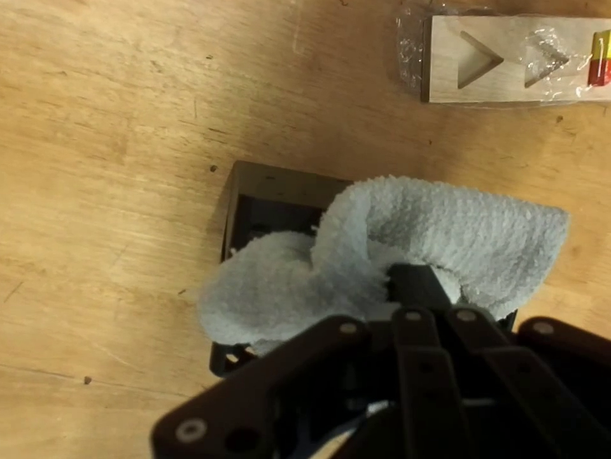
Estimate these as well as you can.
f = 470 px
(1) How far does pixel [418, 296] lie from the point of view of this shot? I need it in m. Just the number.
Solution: 0.140
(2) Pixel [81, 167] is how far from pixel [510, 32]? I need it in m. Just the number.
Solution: 0.285
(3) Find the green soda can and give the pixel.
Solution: not in view
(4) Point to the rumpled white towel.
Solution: [467, 223]
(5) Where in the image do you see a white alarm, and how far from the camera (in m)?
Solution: not in the image
